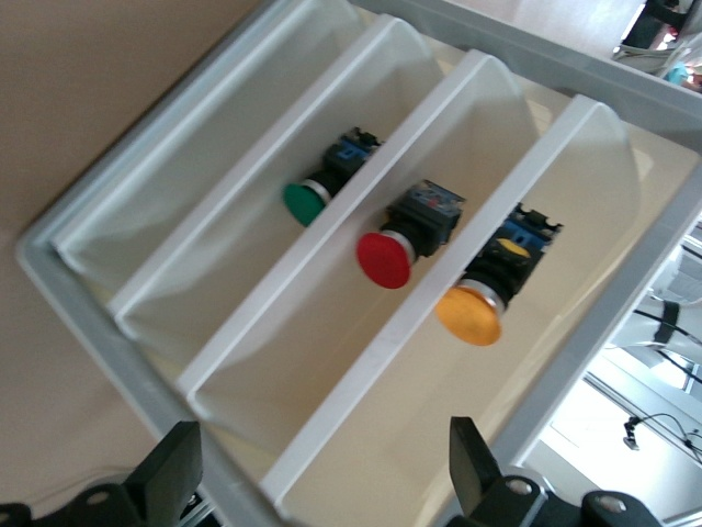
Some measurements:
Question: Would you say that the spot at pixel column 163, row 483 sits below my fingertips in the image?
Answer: yes

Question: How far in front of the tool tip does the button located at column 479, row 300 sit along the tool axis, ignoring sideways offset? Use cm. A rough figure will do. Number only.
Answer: 5

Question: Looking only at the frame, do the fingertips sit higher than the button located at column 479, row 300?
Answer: no

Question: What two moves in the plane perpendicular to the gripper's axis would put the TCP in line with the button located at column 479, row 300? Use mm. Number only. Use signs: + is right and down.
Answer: +73, -42

